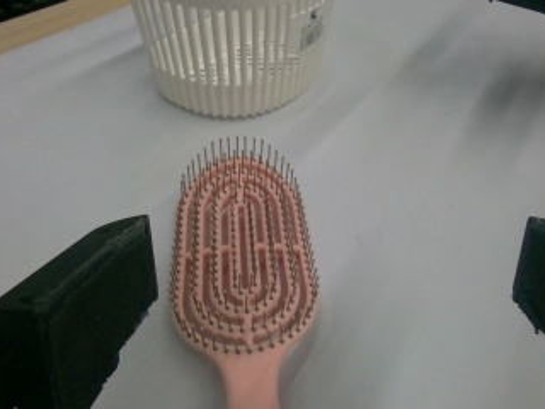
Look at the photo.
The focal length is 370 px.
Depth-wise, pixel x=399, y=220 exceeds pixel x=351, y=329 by 0.046 metres.
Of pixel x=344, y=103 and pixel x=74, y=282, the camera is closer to pixel x=74, y=282.
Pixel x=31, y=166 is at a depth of 0.248 metres.
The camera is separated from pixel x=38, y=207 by 0.227 metres.
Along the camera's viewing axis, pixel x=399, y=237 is 0.218 metres out.
